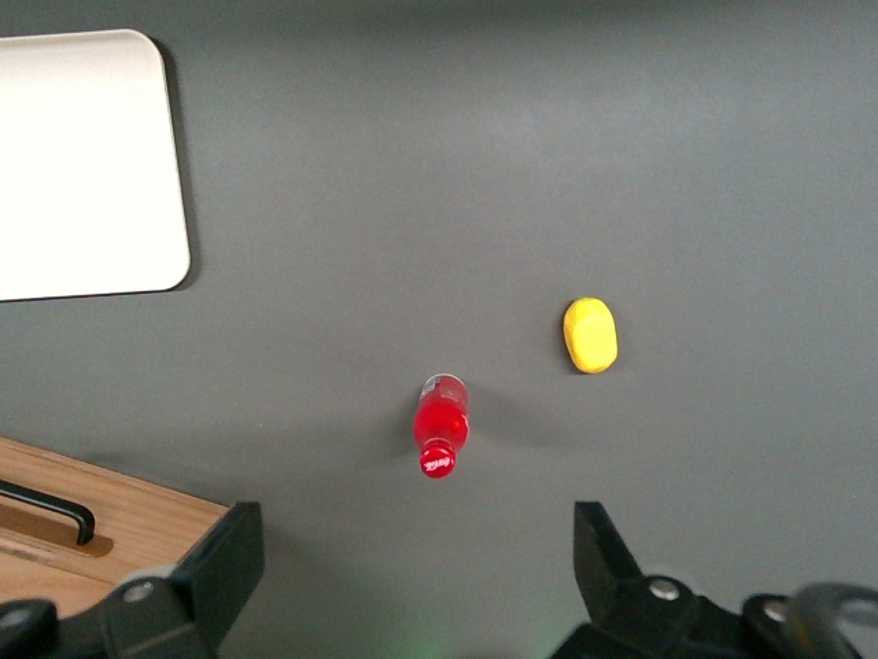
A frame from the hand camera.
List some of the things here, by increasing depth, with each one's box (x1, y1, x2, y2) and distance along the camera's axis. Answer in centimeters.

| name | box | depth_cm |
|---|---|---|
| red bottle | [413, 373, 469, 479] | 46.3 |
| wooden drawer box | [0, 438, 228, 618] | 54.7 |
| yellow oval object | [564, 298, 617, 373] | 54.9 |
| white rectangular tray | [0, 30, 189, 301] | 57.1 |

